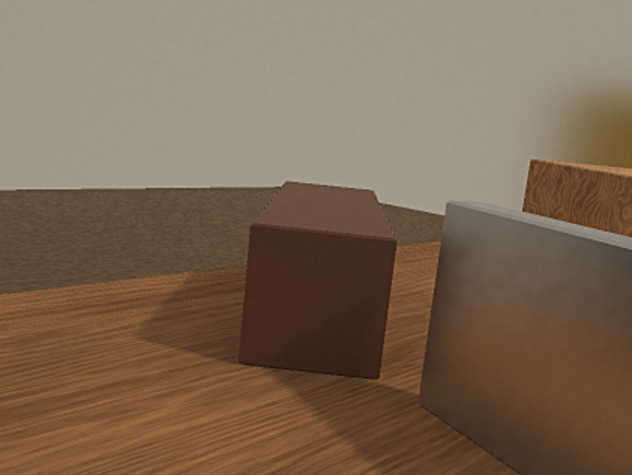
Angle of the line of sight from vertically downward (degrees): 80
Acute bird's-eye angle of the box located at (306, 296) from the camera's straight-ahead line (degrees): 1
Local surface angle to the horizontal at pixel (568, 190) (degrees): 90
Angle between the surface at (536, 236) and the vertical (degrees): 0
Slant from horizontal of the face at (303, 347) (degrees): 90
